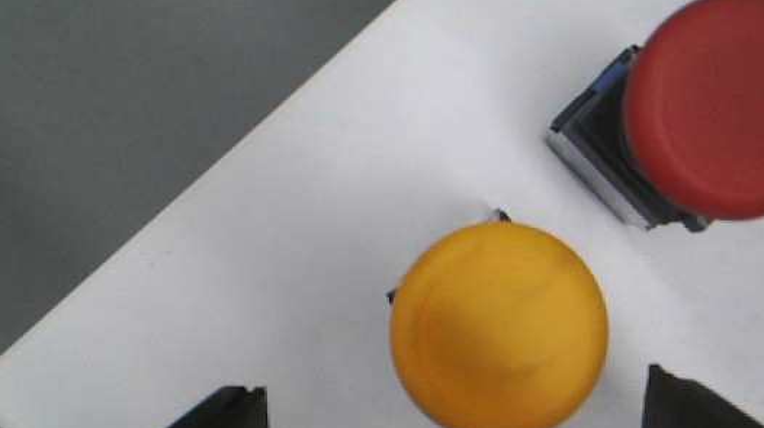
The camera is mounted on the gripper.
**Any idea how wide the yellow button at [500, 315] is in meters? A rough figure will do. Return JSON.**
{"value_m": 0.04}

**What distance is the yellow button at [500, 315] from the camera at in meters? A rough figure will do. Return JSON.**
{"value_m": 0.12}

